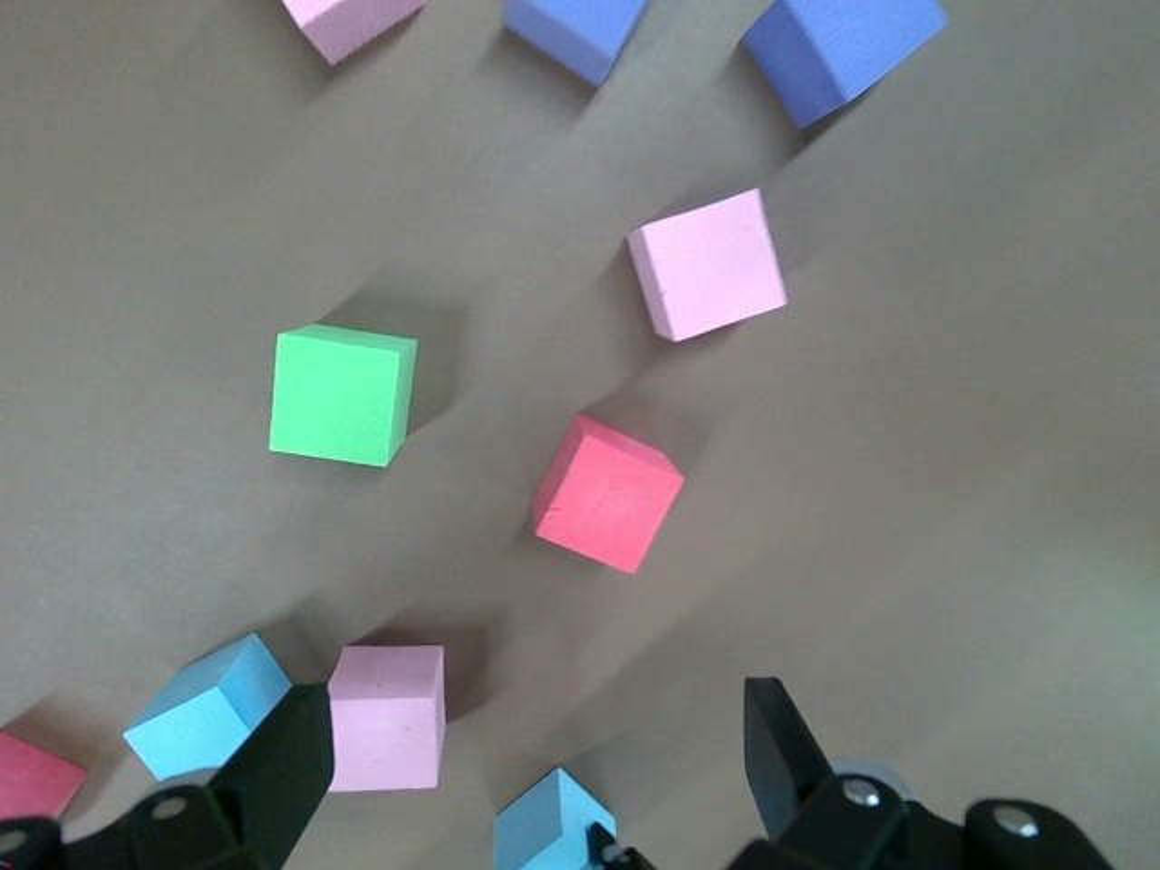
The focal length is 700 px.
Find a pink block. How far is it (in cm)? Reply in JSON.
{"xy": [707, 261], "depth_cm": 35.0}
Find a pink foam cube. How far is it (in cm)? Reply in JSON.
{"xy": [388, 711], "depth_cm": 39.5}
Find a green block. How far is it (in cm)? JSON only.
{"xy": [339, 379], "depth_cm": 34.8}
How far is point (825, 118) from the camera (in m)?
0.399
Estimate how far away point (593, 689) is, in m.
0.469
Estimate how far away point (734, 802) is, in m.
0.501
